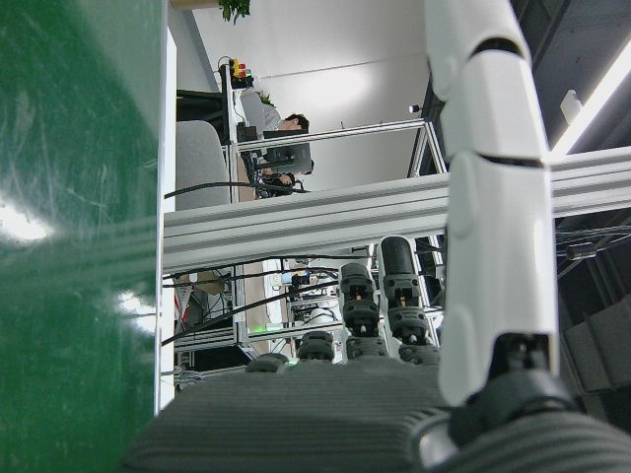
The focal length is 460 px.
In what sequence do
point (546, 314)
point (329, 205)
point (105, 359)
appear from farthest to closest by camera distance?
point (329, 205) > point (105, 359) > point (546, 314)

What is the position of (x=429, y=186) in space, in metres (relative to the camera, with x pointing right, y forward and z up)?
(0.118, 0.482, 0.056)

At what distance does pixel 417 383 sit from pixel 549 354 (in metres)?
0.029

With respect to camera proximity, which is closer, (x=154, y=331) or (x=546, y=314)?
(x=546, y=314)

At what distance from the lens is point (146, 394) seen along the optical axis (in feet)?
0.873

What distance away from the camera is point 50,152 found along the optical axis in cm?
19.9

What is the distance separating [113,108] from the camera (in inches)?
10.93

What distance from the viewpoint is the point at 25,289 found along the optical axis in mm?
169

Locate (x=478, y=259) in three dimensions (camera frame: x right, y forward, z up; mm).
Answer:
(24, 68, -3)

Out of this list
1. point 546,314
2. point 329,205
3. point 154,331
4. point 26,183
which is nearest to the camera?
point 546,314

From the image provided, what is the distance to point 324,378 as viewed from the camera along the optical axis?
0.090 m

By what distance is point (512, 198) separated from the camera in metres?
0.069

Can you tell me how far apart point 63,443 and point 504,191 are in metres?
0.189

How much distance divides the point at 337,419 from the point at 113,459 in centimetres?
19.0

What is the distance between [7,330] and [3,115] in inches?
3.14

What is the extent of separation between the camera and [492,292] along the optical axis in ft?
0.216

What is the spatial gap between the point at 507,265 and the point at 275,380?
4.7 cm

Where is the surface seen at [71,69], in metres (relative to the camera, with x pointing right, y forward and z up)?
(-0.124, 0.230, 0.086)

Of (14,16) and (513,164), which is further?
(14,16)

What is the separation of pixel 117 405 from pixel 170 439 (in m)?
0.182

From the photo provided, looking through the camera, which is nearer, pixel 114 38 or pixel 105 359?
pixel 105 359

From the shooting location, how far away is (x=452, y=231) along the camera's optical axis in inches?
2.88

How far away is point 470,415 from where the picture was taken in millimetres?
65
